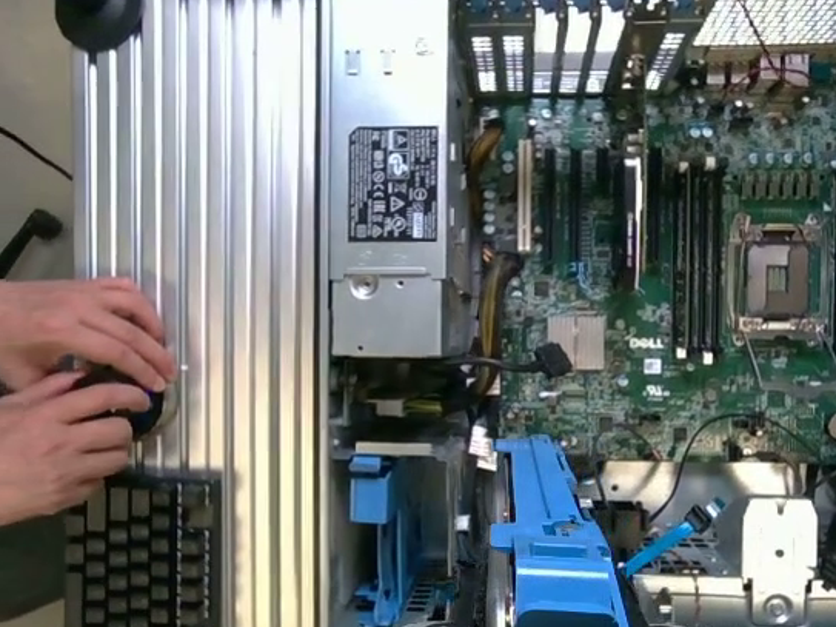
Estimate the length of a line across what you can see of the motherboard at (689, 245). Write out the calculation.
Actual span ≈ 27.4 cm
Endpoints: (689, 90), (689, 438)
Span in the image = 438 - 90 = 348 px
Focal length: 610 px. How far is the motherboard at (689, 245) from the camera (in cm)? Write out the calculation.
Distance = focal length * actual span / span in the image = 610 * 27.4 / 348 = 48.0 cm
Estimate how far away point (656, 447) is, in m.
0.482
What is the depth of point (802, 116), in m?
0.467
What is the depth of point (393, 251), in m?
0.341
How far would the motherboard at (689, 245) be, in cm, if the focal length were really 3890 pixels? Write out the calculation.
Distance = focal length * actual span / span in the image = 3890 * 27.4 / 348 = 306.3 cm
